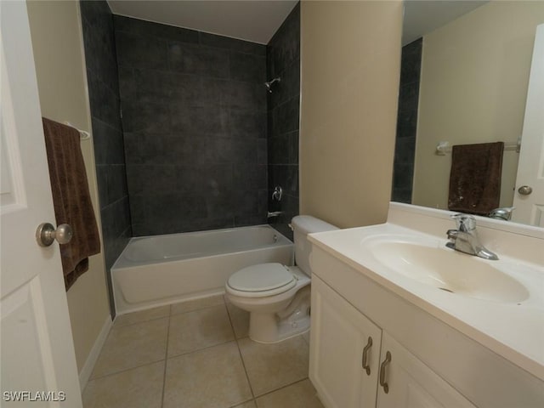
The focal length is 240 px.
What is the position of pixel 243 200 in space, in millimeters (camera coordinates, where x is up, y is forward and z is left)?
(44, 2746, 331)

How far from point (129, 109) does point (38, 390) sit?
2.28 metres

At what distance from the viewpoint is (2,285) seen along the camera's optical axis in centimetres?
46

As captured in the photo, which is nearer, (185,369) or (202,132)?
(185,369)

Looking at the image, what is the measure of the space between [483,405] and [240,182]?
2.47 meters

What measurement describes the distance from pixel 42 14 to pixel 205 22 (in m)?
1.48

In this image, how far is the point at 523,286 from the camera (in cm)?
61

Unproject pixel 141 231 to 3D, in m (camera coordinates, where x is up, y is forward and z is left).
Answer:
(-0.28, 2.43, 1.34)

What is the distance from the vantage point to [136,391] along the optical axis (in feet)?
3.90

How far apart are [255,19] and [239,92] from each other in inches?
25.7

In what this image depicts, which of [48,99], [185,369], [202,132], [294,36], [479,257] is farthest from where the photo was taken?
[202,132]

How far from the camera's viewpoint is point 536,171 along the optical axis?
2.39 feet

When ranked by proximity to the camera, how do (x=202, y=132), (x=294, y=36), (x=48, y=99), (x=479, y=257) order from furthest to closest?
(x=202, y=132) → (x=294, y=36) → (x=48, y=99) → (x=479, y=257)

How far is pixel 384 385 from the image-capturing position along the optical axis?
2.18ft

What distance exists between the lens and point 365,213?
136 centimetres

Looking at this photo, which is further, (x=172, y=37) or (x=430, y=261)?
(x=172, y=37)

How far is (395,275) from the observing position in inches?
24.9

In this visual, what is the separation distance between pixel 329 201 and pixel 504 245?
38.6 inches

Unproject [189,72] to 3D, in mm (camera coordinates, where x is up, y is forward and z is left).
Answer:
(1314, 2361, 829)

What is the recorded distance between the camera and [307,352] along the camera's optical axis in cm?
144

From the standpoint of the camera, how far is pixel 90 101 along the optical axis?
150cm

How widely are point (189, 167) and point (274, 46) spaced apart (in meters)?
1.51

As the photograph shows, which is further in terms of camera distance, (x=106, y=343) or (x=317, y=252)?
(x=106, y=343)
